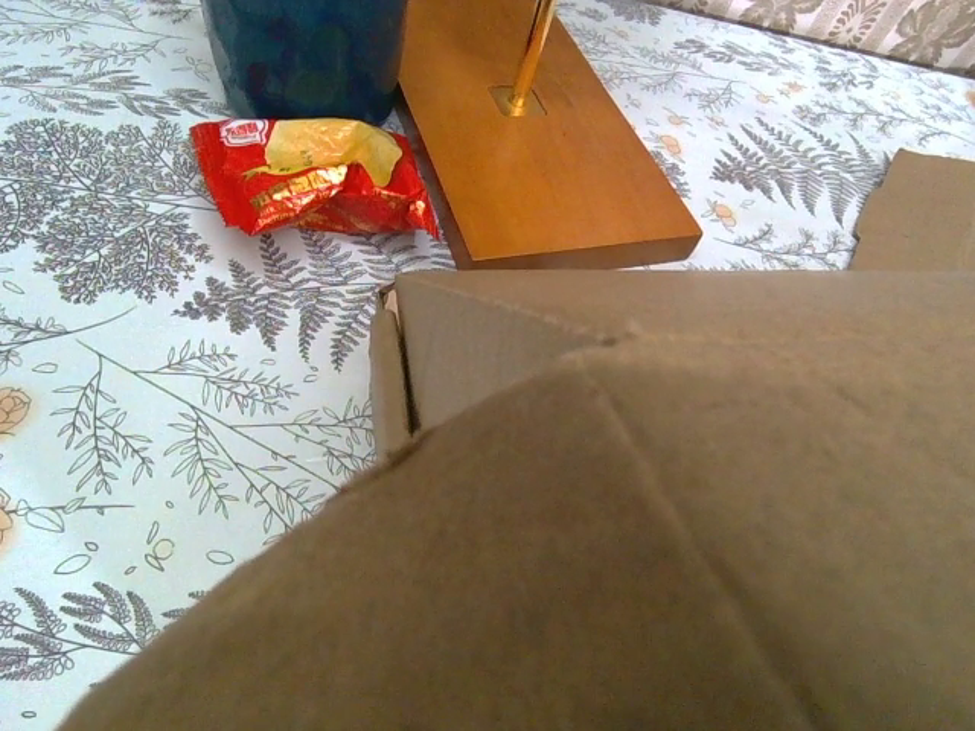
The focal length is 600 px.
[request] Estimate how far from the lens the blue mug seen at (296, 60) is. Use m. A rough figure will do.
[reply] About 0.24 m from the camera.
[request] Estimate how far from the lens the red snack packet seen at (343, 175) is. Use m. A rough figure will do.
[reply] About 0.23 m from the camera.
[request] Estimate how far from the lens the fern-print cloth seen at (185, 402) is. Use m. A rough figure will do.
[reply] About 0.20 m from the camera.
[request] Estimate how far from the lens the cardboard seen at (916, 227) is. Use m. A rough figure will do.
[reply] About 0.34 m from the camera.
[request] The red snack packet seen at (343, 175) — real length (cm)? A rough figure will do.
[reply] It measures roughly 9 cm.
